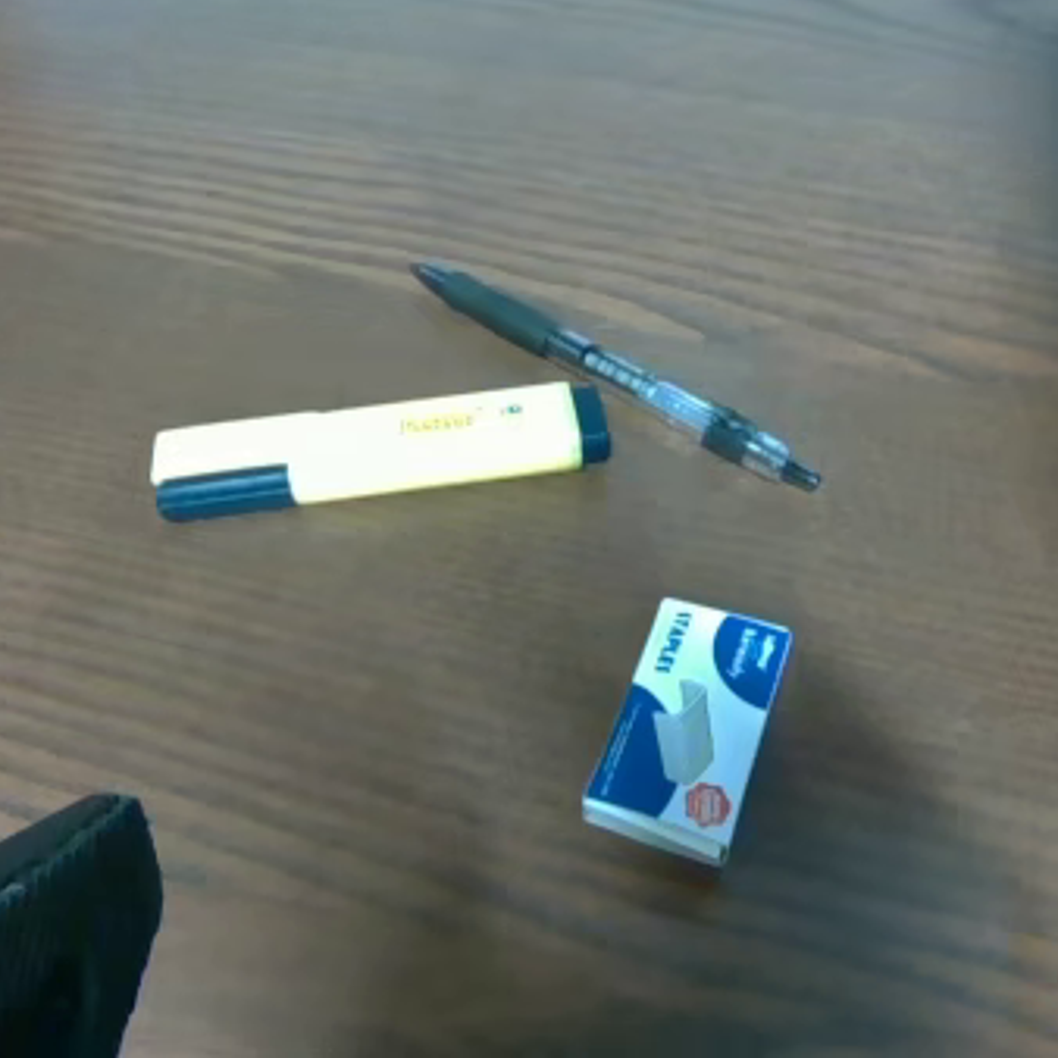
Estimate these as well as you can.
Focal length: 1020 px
What width must the gripper clear to close on the highlighter near 505,433, in centimeters?
2.2 centimetres
what length is the highlighter near 505,433
Answer in centimeters.
11.6 centimetres
Work out how far the pen near 727,433 is from the camera's viewpoint. Answer in centimeters.
27.9 centimetres
